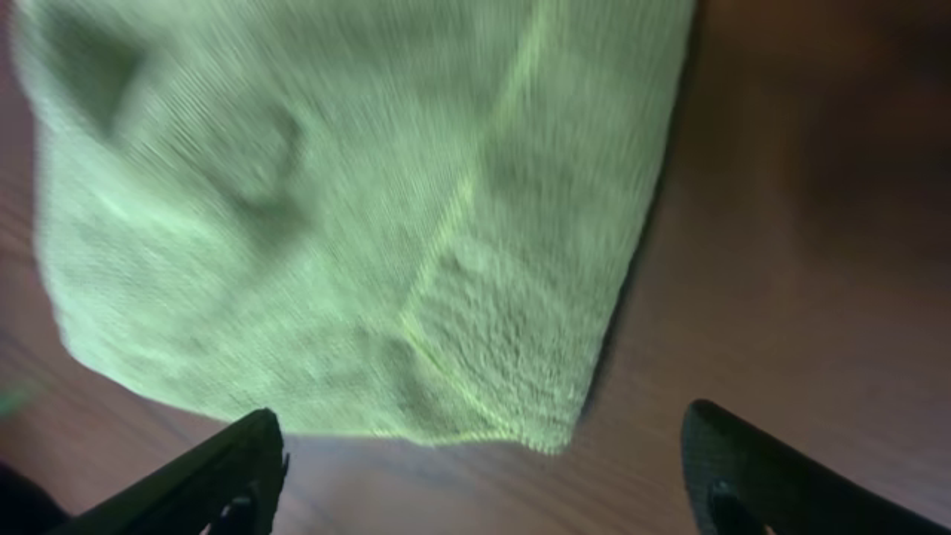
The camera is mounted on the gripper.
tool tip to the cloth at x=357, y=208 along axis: 80 mm
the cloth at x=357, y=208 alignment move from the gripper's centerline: left by 38 mm; up by 22 mm
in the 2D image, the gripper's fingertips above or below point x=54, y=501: above
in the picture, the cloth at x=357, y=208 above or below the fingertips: above
